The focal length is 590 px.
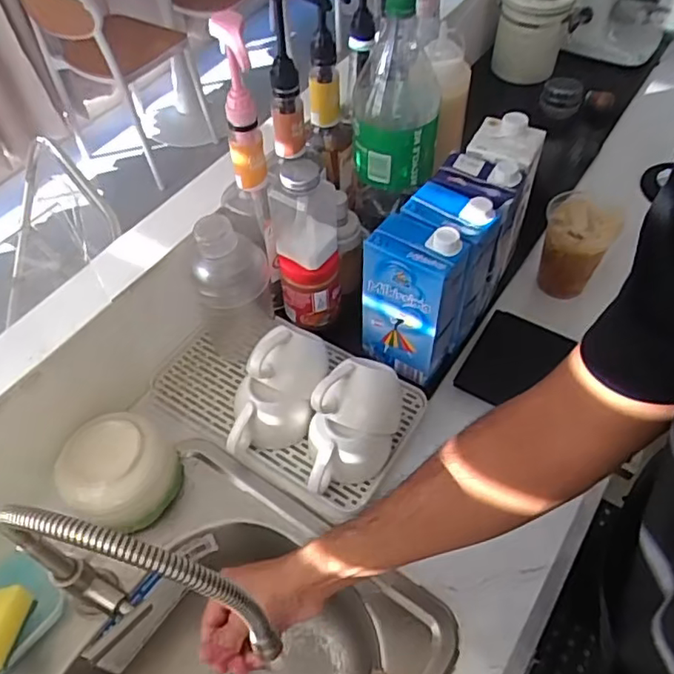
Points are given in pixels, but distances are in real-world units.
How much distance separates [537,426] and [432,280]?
0.20m

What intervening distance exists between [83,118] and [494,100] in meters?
1.59

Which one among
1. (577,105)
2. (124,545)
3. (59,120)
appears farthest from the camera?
(59,120)

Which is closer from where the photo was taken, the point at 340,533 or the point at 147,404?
the point at 340,533

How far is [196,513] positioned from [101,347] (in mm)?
209

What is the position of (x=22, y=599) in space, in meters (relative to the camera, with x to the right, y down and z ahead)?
(-0.294, 0.246, 0.555)

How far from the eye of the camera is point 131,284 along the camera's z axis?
62.3 cm

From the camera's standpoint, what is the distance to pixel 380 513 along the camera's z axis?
0.49 m

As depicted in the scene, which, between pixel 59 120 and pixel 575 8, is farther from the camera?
pixel 59 120

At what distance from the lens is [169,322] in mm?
725

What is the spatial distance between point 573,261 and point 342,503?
0.41 metres

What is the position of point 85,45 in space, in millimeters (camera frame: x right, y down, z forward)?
(-734, -851, 1732)

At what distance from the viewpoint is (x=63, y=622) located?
587mm

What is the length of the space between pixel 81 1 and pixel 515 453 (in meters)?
1.69

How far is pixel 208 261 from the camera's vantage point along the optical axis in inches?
24.48

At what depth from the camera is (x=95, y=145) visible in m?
2.15

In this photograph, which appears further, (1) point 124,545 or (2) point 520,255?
(2) point 520,255

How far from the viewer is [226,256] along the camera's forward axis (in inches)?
24.49

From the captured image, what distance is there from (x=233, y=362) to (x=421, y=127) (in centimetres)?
35.7

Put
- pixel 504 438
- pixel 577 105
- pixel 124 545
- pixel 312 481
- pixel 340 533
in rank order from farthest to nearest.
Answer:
1. pixel 577 105
2. pixel 312 481
3. pixel 340 533
4. pixel 504 438
5. pixel 124 545

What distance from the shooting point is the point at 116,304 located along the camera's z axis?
0.62 metres

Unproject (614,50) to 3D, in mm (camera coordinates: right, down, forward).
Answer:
(501, -517, 1072)

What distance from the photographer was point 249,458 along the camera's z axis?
26.05 inches
